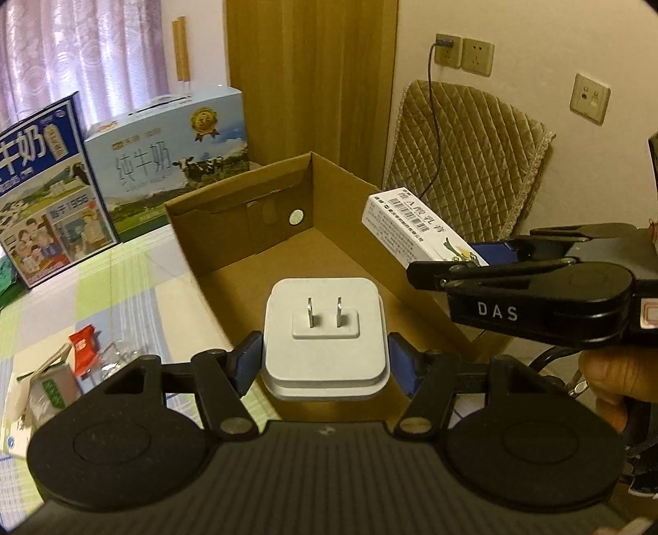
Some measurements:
Width-wise, the white plug adapter @ (325, 346) comes in at 55 mm.
Between the cardboard box @ (151, 154) and the white plug adapter @ (325, 346), the one lying at greater depth is the cardboard box.
